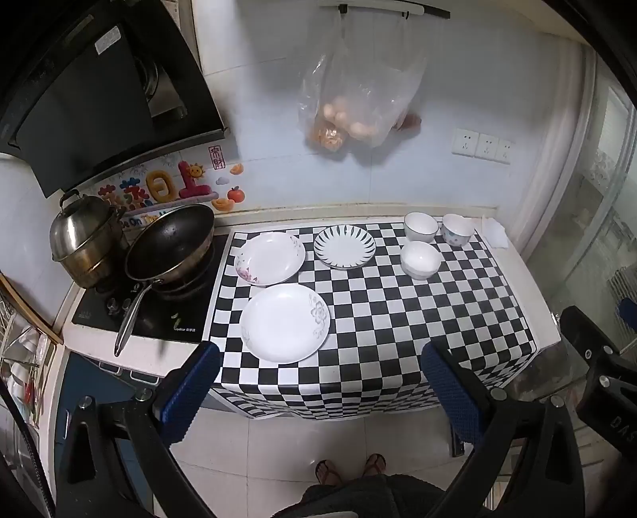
The point at 258,77 lies at roughly 49.0cm from the camera.
The point at 508,325 sits 53.5cm from the camera.
In camera coordinates, the point at 448,281 has a depth of 65.6cm.
Relative to the camera, the point at 253,120 sits at a depth of 59.7cm.
